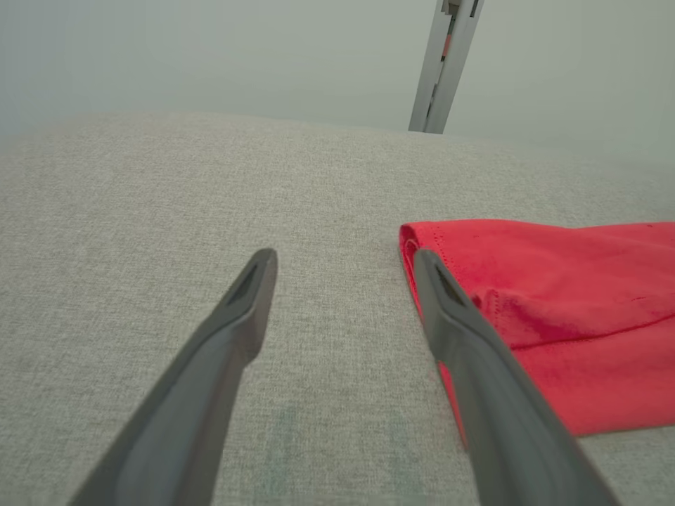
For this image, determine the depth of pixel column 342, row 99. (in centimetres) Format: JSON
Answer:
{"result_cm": 66}
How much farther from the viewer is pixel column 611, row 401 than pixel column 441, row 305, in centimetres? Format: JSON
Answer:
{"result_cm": 8}
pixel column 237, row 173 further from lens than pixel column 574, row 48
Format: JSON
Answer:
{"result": false}
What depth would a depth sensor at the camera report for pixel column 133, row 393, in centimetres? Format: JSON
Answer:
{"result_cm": 15}
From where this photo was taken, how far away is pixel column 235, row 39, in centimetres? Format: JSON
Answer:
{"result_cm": 59}
